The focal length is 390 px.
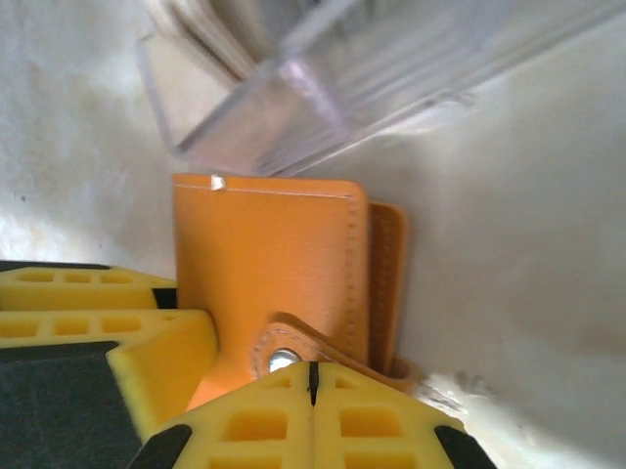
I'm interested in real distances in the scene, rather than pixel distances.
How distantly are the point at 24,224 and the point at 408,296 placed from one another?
0.229 m

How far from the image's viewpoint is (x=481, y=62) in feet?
0.266

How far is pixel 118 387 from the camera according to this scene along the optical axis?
3.57 inches

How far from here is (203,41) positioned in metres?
0.122

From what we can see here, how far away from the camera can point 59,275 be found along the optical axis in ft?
0.422

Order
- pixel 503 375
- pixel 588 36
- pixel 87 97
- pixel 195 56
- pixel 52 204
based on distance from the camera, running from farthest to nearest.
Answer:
pixel 52 204 → pixel 87 97 → pixel 195 56 → pixel 503 375 → pixel 588 36

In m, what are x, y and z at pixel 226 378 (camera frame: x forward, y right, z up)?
(0.121, -0.027, -0.044)

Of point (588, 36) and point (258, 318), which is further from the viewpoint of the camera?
point (258, 318)

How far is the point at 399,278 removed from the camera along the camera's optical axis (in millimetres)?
95

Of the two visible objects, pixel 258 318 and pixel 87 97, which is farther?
pixel 87 97

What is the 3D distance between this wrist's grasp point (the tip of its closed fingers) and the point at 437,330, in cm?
3.3

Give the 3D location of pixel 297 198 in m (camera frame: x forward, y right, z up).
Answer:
(0.091, -0.004, 0.009)

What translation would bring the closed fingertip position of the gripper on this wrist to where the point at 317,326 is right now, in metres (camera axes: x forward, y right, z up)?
(0.001, 0.000, 0.014)

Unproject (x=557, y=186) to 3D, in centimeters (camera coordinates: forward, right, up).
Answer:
(7.8, 5.0, 1.1)

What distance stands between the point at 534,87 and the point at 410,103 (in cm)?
2.6

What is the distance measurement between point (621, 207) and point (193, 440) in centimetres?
8.8

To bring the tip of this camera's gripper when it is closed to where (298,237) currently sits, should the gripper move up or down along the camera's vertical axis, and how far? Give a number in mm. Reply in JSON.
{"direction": "up", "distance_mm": 36}

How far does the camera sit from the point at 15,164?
0.213 metres

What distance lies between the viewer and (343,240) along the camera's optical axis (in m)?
0.086

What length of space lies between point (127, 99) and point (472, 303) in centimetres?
14.2

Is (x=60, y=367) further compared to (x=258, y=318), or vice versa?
(x=258, y=318)

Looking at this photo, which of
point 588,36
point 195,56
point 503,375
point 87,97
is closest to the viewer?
point 588,36

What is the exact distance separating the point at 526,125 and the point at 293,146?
0.185ft

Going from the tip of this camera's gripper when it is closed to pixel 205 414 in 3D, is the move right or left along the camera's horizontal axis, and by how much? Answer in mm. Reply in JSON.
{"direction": "left", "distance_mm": 20}

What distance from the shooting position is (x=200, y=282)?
0.121 metres

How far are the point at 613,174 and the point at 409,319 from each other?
0.055 meters

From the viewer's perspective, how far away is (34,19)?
173 millimetres
